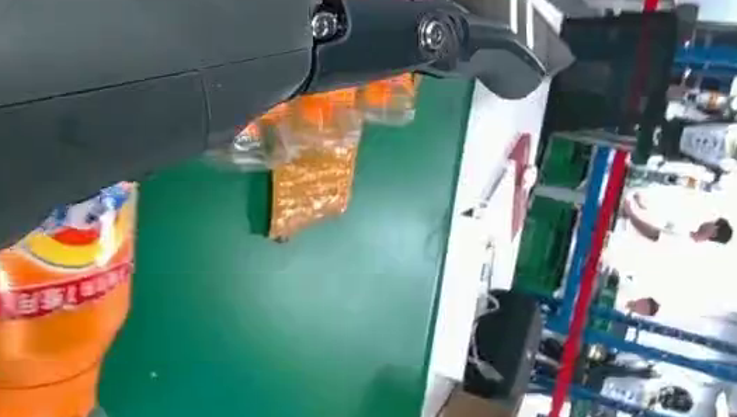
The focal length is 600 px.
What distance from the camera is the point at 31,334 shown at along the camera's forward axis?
230 millimetres

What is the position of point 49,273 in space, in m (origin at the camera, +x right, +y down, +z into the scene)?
(-0.118, 0.024, 0.226)

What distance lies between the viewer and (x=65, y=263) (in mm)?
229

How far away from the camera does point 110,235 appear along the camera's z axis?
24.5 cm

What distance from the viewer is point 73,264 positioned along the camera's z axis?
232 mm

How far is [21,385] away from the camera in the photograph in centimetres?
23.8

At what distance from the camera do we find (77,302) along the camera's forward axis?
239mm

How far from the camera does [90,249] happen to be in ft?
0.78

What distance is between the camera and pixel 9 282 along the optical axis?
0.22 m

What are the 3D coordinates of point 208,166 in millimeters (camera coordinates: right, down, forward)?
(-102, -27, 390)

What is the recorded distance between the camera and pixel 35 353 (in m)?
0.23
